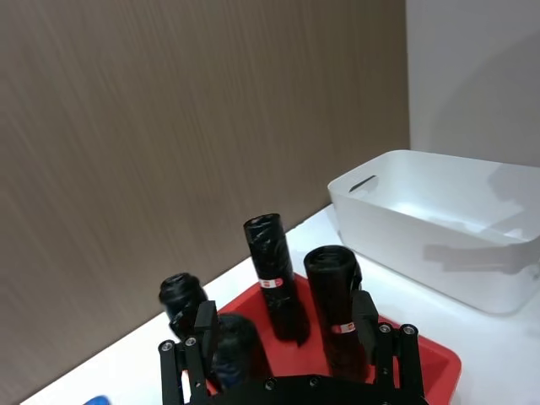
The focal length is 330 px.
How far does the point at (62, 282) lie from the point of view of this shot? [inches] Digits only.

17.2

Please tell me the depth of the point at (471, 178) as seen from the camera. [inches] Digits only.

21.1

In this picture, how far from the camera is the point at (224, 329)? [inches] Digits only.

9.8

